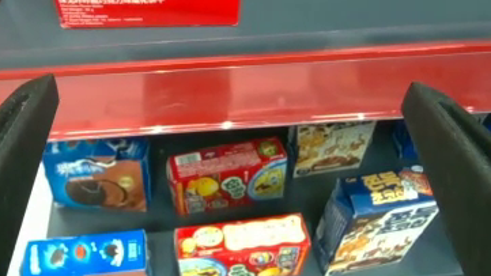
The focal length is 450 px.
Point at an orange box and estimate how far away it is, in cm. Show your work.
Position in the image: (231, 252)
Edge pixels: (178, 259), (309, 243)
Span in pixels = sqrt((309 - 178)^2 + (259 - 243)^2) = 132 px
Actual span ≈ 13.8 cm
Depth = focal length * actual span / span in pixels = 450 * 13.8 / 132 = 47.0 cm
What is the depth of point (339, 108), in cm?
23.3
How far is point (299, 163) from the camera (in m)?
0.572
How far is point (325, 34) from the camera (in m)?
0.222
